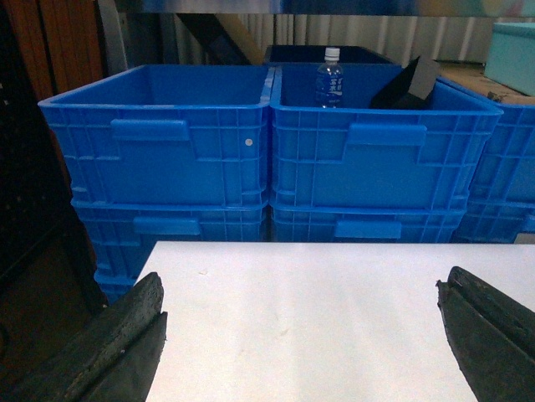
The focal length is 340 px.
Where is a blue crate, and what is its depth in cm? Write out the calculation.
Pixel: (149, 134)
Endpoints: (55, 133), (268, 136)
Apparent span = √((268 − 55)² + (136 − 133)²) = 213 px
Physical span ≈ 30.1 cm
Distance from the camera = focal length × physical span ÷ apparent span = 340 × 30.1 ÷ 213 = 48.0 cm
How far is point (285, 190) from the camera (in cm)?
52.1
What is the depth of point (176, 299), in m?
0.440
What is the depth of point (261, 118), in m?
0.456
